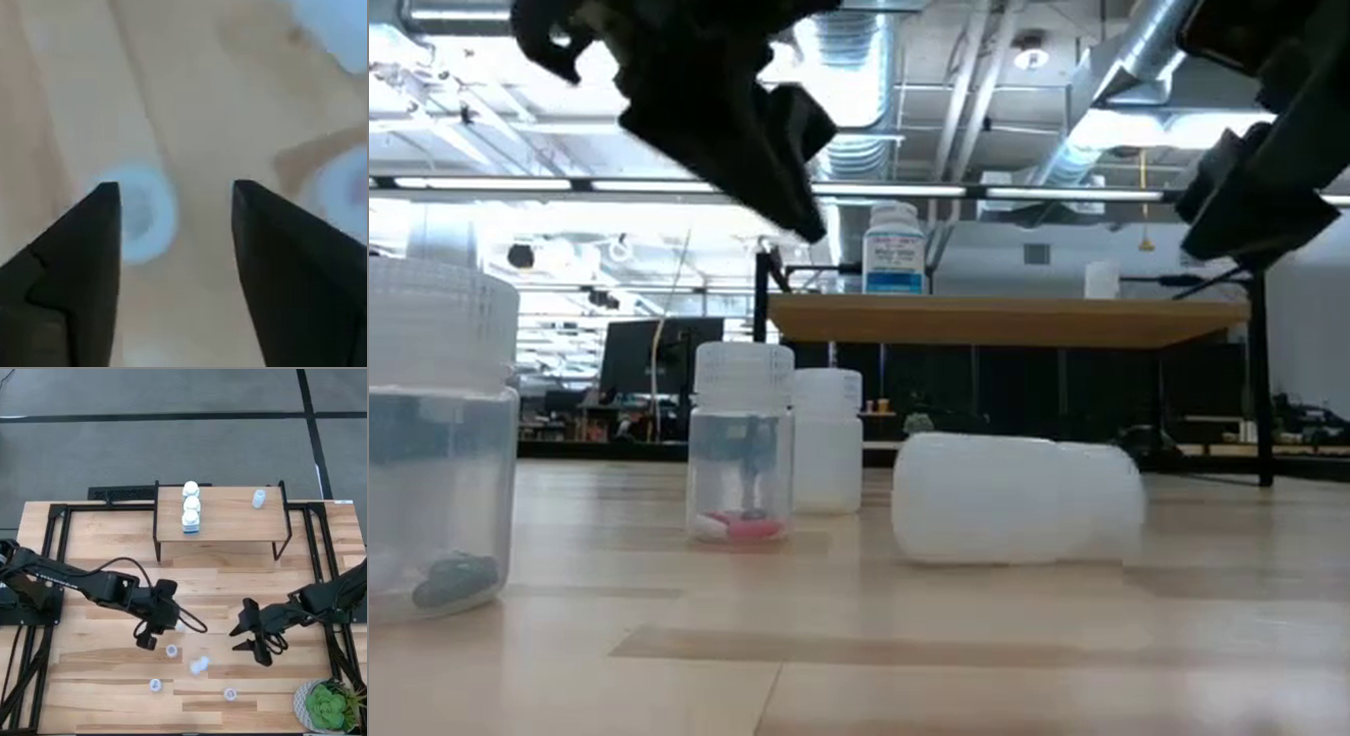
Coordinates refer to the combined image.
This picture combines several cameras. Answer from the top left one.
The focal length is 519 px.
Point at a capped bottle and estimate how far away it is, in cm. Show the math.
Position in the image: (139, 211)
Opposite edges: (132, 164), (157, 255)
Apparent size = √((157 - 132)² + (255 - 164)²) = 94 px
True size ≈ 3.0 cm
Distance from the camera = focal length × true size / apparent size = 519 × 3.0 / 94 = 16.6 cm
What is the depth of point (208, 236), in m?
0.222
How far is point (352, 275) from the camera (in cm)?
6.5
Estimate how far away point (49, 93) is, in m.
0.247
